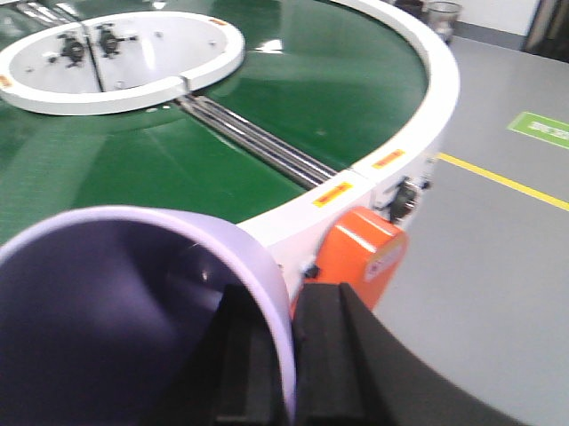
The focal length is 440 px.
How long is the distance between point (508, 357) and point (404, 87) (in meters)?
0.960

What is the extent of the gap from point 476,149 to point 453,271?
96.4 centimetres

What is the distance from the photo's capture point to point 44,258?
118 mm

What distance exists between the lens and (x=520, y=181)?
7.063 feet

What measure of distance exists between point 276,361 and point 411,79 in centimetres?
108.8

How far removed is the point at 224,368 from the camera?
87 millimetres

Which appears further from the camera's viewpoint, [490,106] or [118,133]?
[490,106]

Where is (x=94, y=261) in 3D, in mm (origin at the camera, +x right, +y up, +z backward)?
(-58, -20, -136)

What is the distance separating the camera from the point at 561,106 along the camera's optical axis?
275.6 cm

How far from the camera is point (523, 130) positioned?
8.314 ft

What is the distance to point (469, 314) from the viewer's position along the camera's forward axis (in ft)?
5.069

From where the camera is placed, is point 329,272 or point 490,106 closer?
point 329,272

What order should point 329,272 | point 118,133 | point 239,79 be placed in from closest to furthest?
1. point 329,272
2. point 118,133
3. point 239,79

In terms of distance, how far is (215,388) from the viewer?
0.081 meters

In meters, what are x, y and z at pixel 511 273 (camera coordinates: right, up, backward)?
(0.871, -0.290, -1.687)

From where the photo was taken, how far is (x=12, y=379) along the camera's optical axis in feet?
0.376

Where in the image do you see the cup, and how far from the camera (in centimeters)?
(108,292), 14.9 centimeters

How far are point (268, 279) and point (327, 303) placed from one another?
0.054ft
